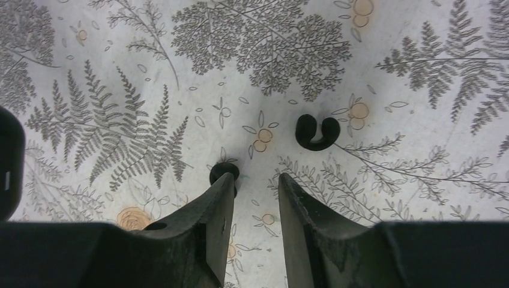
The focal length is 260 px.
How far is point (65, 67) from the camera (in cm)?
20.8
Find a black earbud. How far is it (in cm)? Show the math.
Position in the image: (306, 122)
Endpoints: (296, 130), (338, 136)
Size in the image = sqrt((338 - 296)^2 + (136 - 130)^2) = 42 px
Actual size: about 2.5 cm
Distance from the camera = focal length * actual size / size in the image = 260 * 2.5 / 42 = 15.5 cm
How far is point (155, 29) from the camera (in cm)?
18.4
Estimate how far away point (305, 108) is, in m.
0.17
